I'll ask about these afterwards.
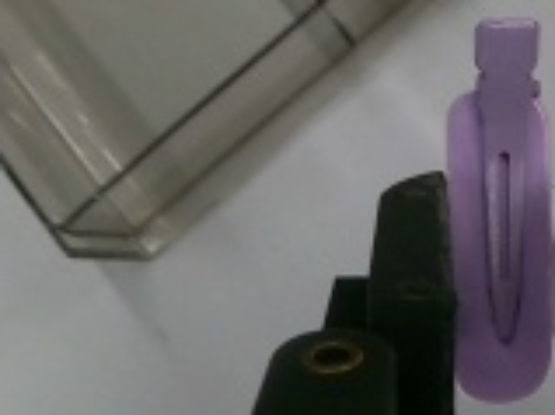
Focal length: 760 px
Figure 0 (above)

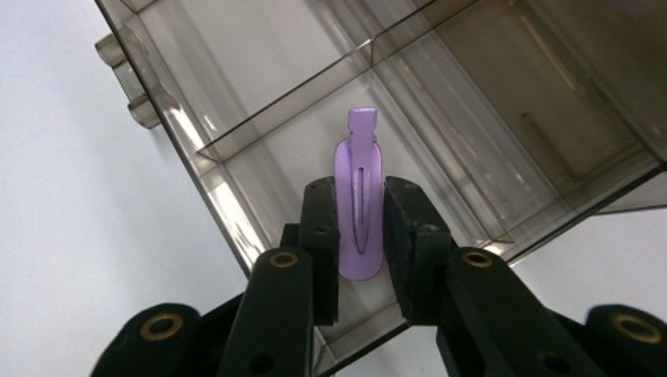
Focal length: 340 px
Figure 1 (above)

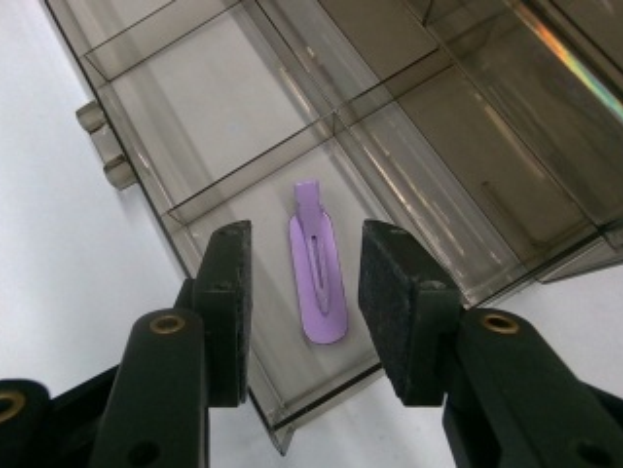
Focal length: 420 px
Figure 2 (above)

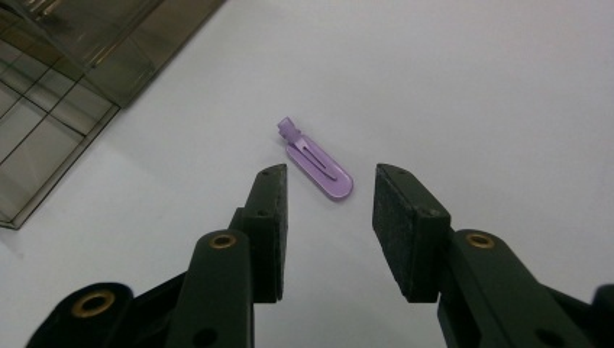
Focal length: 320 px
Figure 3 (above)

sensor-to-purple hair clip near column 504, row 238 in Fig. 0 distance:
9.0 cm
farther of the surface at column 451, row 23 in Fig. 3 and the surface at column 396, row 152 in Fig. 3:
the surface at column 451, row 23 in Fig. 3
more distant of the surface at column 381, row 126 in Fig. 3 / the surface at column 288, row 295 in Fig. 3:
the surface at column 381, row 126 in Fig. 3
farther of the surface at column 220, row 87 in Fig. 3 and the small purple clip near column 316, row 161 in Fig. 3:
the surface at column 220, row 87 in Fig. 3
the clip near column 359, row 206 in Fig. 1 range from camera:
9.3 cm
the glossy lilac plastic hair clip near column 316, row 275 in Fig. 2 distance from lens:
14.3 cm
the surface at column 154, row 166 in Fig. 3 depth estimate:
18.7 cm
